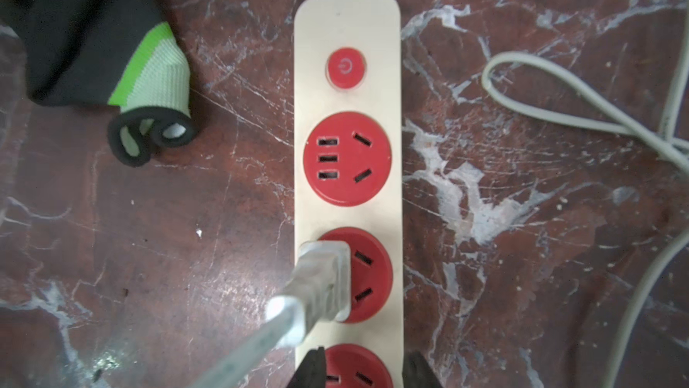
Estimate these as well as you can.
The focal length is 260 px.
(1) tcp to the black-green glove along the approach axis, how far
Use a full sentence.
Solution: Along where the gripper points, the separation between its tips and the black-green glove is 94 mm.
(2) Please tell me if, in the camera image, the end effector must shift up or down to be aimed at the cream power strip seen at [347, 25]. Use a full sentence.
Solution: In the wrist camera frame, the gripper points at the cream power strip by going up.
(3) Compute the lateral displacement of the black-green glove from the center of the fingertips. Use a full sentence.
Solution: The lateral shift required before the jaws line up with the black-green glove is 130 mm left.
(4) Need the left-right offset of the cream power strip wrt the fingertips. Use a full sentence.
Solution: For the fingers to line up with the cream power strip, the hand should shift 7 mm left.
(5) If the hand keeps moving straight where it points, how far until the fingertips are level with the cream power strip? Use a full sentence.
Solution: Only counting the approach direction, the cream power strip is forward of the fingertip plane by 69 mm.
